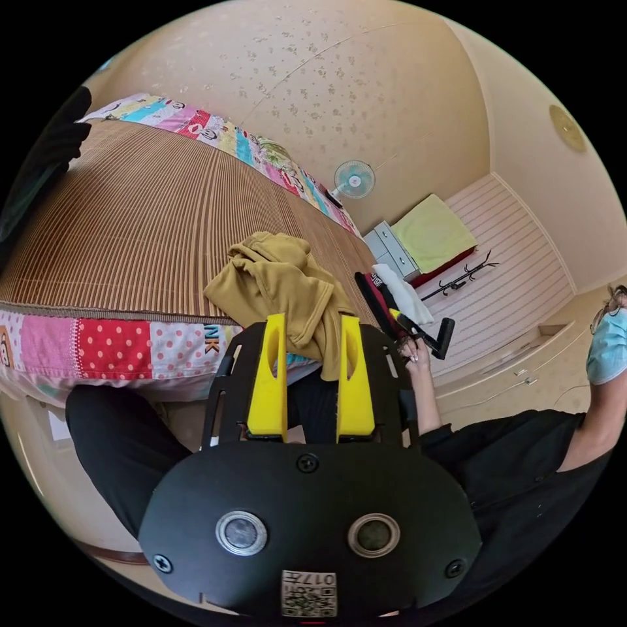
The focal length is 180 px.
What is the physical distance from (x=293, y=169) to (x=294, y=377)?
190.7cm

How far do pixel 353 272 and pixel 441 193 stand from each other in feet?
10.360

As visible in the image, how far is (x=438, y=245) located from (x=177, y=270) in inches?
131.37

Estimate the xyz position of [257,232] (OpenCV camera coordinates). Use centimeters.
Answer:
(-20.5, -30.2, 58.5)

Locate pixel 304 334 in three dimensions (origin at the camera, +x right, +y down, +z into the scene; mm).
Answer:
(-31, 39, 475)

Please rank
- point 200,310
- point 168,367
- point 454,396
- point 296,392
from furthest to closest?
point 454,396 → point 296,392 → point 200,310 → point 168,367

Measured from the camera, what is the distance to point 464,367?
8.314ft

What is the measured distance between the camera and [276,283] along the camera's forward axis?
1.431ft

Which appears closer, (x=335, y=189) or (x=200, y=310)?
(x=200, y=310)

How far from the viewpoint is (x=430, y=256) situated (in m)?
2.587

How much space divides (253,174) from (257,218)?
1.623 ft

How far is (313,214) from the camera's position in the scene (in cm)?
123.8

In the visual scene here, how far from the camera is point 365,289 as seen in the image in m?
1.173

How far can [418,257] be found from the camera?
2.707 meters

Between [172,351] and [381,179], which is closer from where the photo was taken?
[172,351]

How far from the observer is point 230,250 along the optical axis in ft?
1.539

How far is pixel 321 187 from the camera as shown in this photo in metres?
1.944

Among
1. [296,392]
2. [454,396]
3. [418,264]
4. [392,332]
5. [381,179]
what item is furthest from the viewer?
[418,264]

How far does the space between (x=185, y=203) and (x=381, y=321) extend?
115.7 centimetres

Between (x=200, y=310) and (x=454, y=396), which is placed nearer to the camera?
(x=200, y=310)

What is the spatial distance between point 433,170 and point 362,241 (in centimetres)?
205.6

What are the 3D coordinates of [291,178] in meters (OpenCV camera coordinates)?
(-0.217, -1.219, 1.320)

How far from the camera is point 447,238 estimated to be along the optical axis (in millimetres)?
2387
